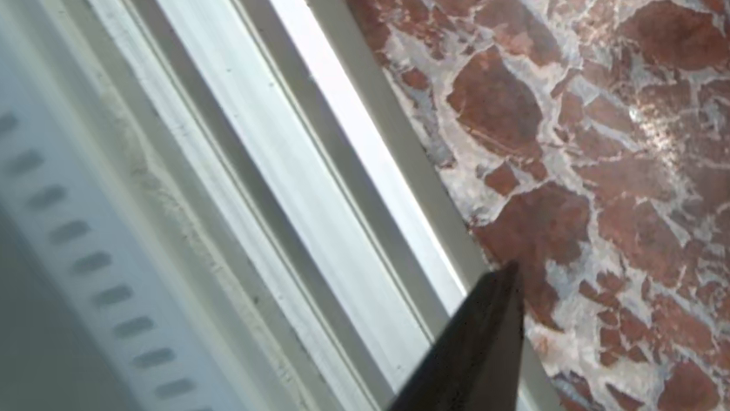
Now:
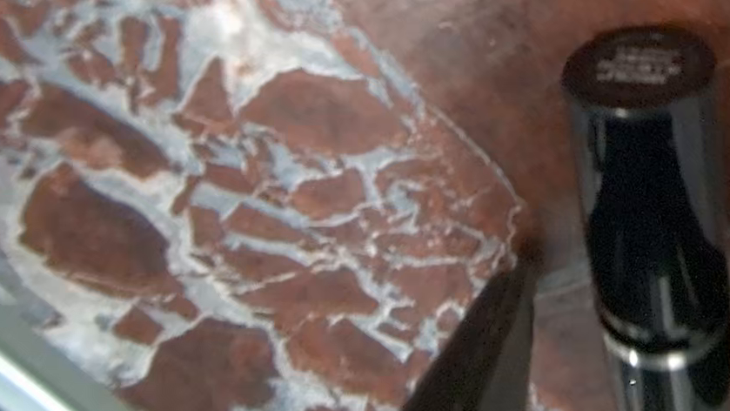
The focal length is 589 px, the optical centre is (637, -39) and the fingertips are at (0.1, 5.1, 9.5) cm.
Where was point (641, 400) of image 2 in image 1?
out of view
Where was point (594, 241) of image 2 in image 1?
out of view
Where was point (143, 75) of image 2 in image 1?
out of view
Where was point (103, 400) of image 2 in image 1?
[461, 235]
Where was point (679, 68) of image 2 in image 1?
out of view
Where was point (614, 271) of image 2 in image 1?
out of view
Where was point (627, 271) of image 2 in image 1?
out of view
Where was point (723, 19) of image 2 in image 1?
out of view
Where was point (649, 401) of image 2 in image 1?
out of view
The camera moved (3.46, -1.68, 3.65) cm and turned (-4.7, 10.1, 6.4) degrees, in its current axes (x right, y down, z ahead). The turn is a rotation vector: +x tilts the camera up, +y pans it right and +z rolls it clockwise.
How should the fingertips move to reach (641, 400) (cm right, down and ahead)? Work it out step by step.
Match in image 1: out of view, so can't triangulate
Depth ~ 8.5 cm
Right of the camera ~ 0.1 cm
Down from the camera ~ 5.9 cm
Offset = (right, down, depth) - fingertips = (0.1, 5.9, 8.5) - (0.1, 5.1, 9.5) = (0.0, 0.8, -1.0) cm
Between the fingers? yes
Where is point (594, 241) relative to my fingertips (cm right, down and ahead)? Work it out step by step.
Match in image 1: out of view, so can't triangulate
Depth ~ 8.0 cm
Right of the camera ~ -0.6 cm
Down from the camera ~ 3.5 cm
Offset = (right, down, depth) - fingertips = (-0.6, 3.5, 8.0) - (0.1, 5.1, 9.5) = (-0.7, -1.6, -1.5) cm
Between the fingers? no
